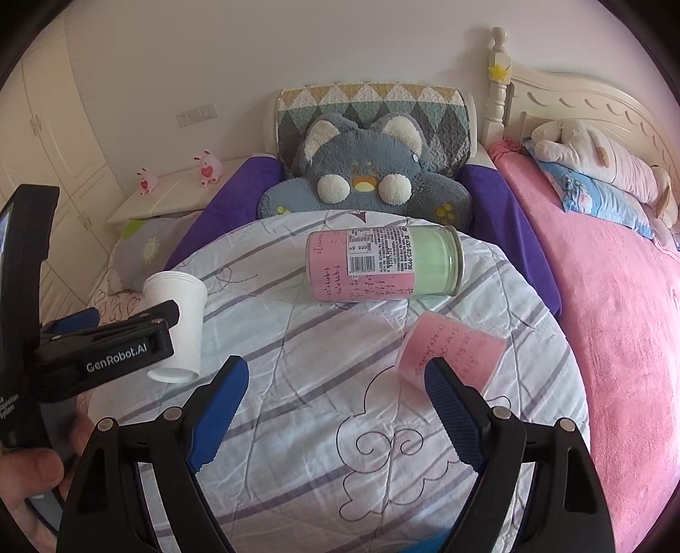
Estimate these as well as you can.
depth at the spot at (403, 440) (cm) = 17.2
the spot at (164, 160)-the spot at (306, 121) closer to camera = spot at (306, 121)
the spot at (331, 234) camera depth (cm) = 22.3
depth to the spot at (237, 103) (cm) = 89.2
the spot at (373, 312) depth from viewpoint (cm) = 24.7
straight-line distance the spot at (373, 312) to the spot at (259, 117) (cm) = 112.5
